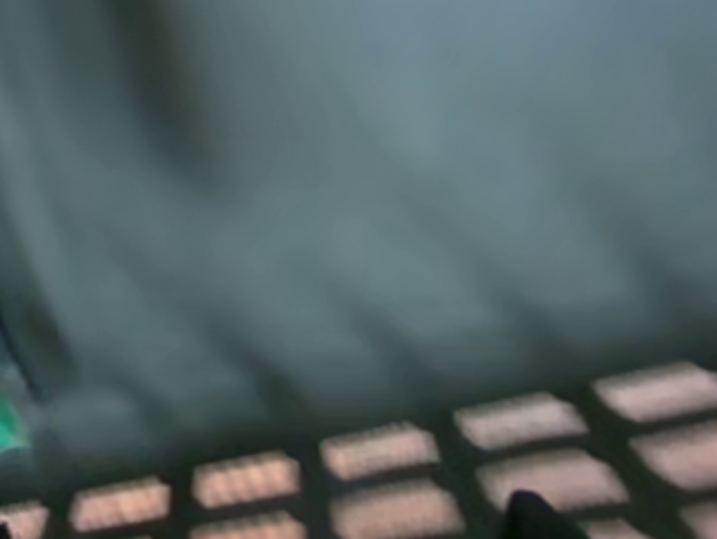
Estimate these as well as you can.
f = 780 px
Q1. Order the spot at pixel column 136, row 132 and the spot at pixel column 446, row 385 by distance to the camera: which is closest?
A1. the spot at pixel column 136, row 132

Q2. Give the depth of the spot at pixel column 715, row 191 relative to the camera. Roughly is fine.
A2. 214 millimeters

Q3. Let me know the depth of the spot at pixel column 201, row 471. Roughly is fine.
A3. 212 millimeters

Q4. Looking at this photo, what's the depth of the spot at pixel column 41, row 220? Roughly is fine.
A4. 197 millimeters

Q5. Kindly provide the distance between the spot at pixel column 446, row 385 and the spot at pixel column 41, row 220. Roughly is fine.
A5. 120 millimeters

